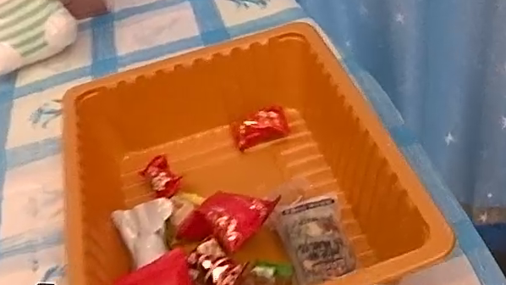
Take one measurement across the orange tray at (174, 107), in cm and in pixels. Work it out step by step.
True size: about 21.4 cm
Opposite edges: (67, 243), (396, 147)
Size in pixels = sqrt((396 - 67)^2 + (243 - 147)^2) = 343 px
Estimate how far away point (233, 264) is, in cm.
40.7
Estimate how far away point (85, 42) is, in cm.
71.0
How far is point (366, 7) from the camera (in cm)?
96.4
